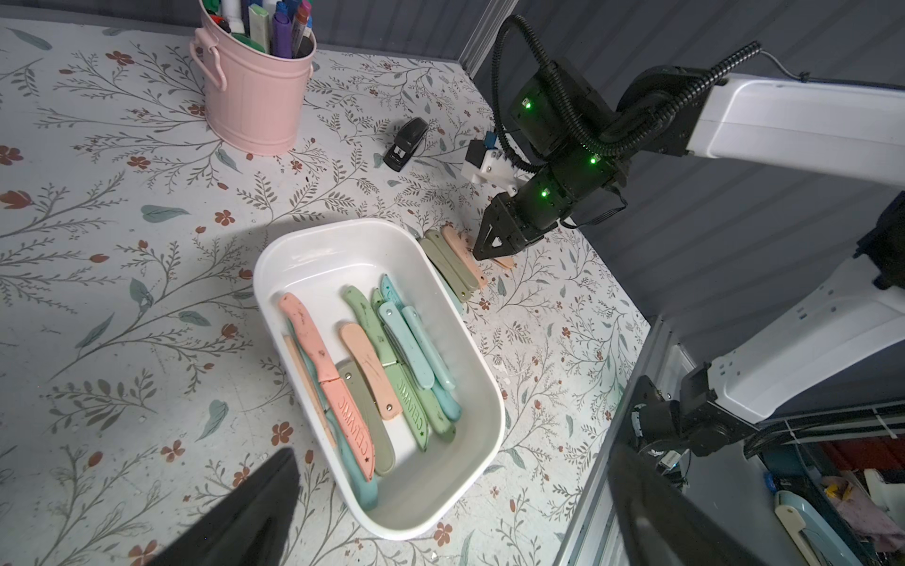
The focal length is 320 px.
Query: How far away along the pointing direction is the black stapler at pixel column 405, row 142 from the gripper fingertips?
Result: 0.427 m ahead.
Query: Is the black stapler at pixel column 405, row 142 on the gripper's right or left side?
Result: Confirmed: left.
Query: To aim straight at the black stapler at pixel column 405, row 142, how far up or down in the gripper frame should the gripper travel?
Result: Offset is 0.051 m up.
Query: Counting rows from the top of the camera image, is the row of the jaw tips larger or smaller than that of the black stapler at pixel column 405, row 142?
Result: The row number is larger for the jaw tips.
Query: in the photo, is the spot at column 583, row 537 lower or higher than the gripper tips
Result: The spot at column 583, row 537 is lower in the photo.
